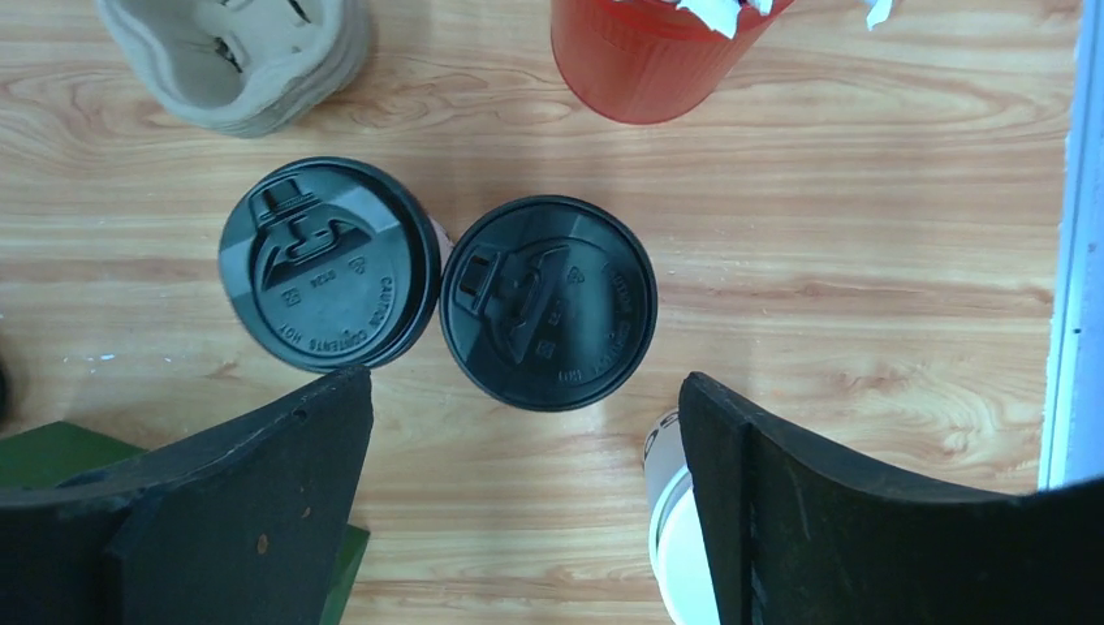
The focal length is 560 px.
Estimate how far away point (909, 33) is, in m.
0.322
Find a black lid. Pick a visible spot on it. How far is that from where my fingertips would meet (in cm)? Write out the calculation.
Where the fingertips would meet: at (524, 377), depth ≈ 14.9 cm
Black lid: at (550, 298), depth ≈ 21.9 cm
Ahead = object depth - fingertip depth = 21.9 - 14.9 = 7.0 cm
Right of the fingertips ≈ 0.7 cm
Down from the fingertips ≈ -2.2 cm
Total distance = √(ahead² + right² + down²) = √(7.0² + 0.7² + (-2.2)²) = 7.4 cm
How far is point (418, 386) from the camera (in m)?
0.344
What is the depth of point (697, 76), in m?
0.245
